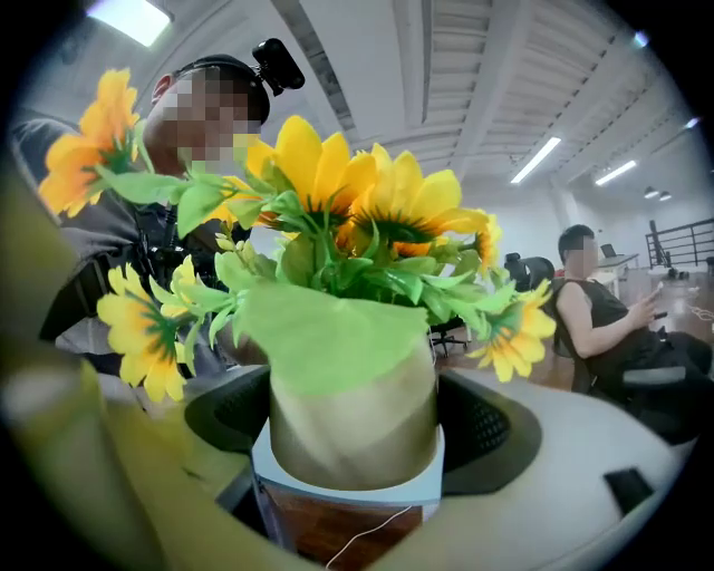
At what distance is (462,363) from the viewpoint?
65.65 inches

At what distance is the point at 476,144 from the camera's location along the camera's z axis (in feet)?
4.984

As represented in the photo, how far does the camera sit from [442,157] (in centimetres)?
217.7

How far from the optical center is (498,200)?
2.604 m

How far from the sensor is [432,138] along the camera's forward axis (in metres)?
1.778

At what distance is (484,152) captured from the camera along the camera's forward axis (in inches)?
76.76

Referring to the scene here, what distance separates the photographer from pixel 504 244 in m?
2.606

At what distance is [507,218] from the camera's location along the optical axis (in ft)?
8.426
